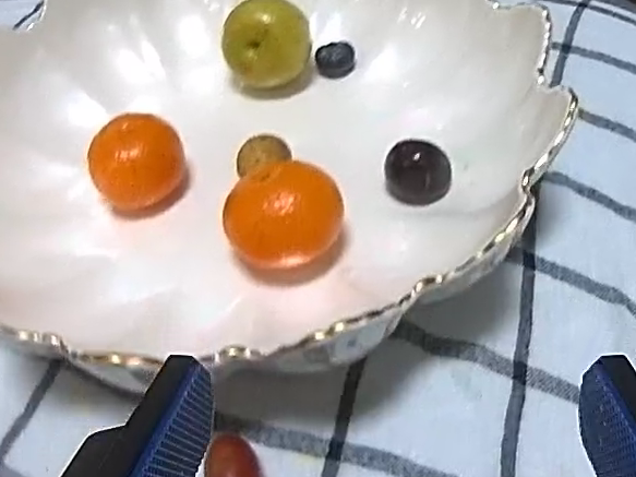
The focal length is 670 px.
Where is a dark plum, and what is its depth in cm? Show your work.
Position in the image: (417, 170)
Edges: (384, 173), (452, 173)
Size in the image = 452 − 384 = 68 px
True size ≈ 2.9 cm
Depth = focal length × true size / size in the image = 670 × 2.9 / 68 = 28.6 cm
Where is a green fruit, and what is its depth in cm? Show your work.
Position in the image: (264, 43)
Edges: (220, 48), (310, 38)
Size in the image = √((310 − 220)² + (48 − 38)²) = 91 px
True size ≈ 4.7 cm
Depth = focal length × true size / size in the image = 670 × 4.7 / 91 = 34.6 cm
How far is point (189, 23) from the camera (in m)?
0.36
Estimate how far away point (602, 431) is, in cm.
10.4
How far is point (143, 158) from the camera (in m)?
0.27
